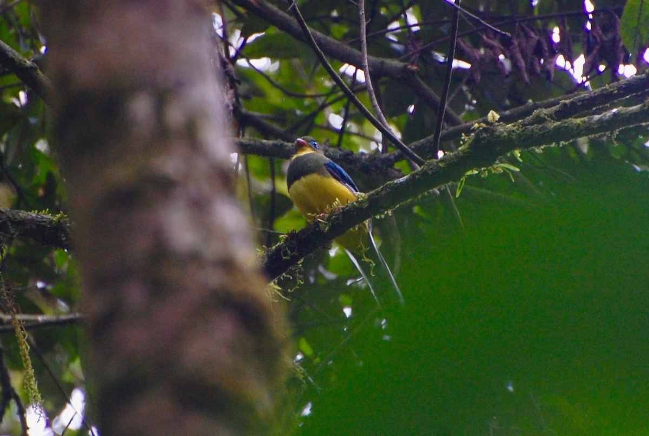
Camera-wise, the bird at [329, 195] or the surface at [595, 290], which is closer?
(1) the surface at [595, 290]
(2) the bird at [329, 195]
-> 1
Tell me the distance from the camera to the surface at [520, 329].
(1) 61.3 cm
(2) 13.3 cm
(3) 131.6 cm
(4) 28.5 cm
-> 1
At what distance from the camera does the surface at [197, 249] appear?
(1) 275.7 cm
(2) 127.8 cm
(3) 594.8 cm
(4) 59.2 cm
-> 4
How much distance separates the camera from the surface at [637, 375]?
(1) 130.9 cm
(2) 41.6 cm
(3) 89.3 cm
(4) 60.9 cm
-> 4
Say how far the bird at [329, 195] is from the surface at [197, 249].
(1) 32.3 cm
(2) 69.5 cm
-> 2
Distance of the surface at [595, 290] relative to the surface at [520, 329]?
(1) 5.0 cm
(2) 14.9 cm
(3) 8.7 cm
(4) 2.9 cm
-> 1
